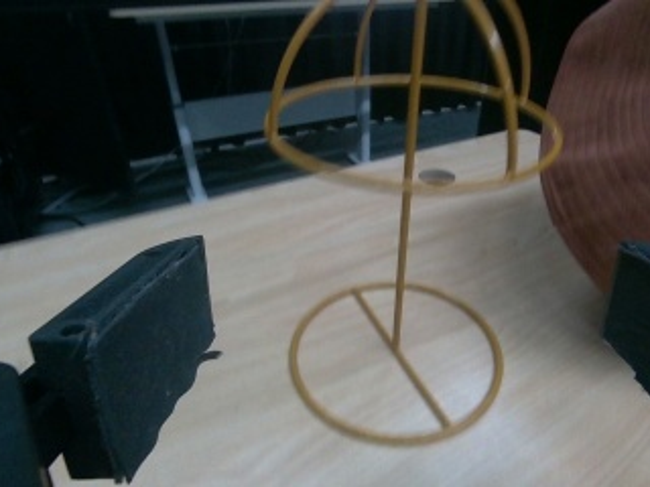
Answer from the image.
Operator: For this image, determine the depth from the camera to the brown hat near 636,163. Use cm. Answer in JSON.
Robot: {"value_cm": 26.2}
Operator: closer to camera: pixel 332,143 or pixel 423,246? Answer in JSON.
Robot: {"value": "pixel 423,246"}
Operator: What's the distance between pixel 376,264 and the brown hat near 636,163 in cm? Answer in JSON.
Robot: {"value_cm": 23.6}
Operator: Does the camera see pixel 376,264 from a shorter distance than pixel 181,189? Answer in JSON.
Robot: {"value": true}
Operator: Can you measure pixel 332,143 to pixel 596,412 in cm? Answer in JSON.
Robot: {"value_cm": 206.6}
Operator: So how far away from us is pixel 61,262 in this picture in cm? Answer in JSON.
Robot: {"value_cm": 46.4}
